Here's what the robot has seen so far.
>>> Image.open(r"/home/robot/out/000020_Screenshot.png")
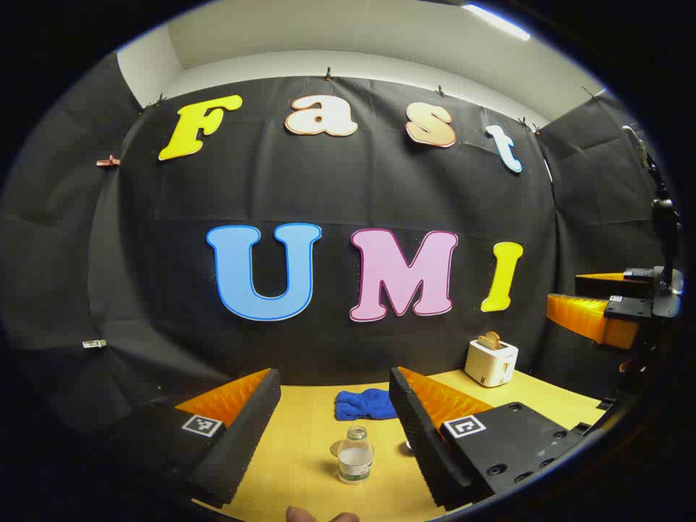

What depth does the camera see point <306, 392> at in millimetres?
714 millimeters

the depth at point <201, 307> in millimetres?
610 millimeters

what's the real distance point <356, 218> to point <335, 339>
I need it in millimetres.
431 millimeters

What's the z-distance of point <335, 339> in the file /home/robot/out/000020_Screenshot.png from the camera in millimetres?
691 millimeters

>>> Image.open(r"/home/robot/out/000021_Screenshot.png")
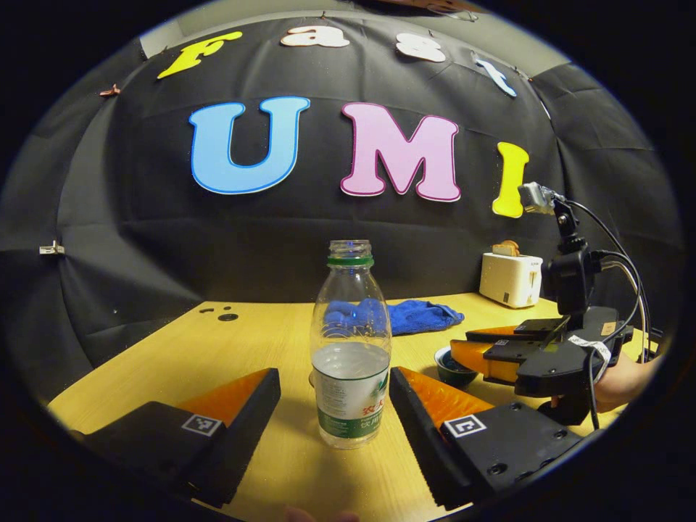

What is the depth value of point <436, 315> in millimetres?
490 millimeters

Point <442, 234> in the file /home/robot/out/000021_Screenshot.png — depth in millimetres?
644 millimeters

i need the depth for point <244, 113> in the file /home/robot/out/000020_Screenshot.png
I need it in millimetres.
610 millimeters

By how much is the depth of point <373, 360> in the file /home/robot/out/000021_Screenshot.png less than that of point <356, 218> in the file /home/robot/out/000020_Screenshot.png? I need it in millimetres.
529 millimeters

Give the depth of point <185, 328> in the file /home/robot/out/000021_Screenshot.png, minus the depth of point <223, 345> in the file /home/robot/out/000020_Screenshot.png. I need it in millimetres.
-200 millimeters

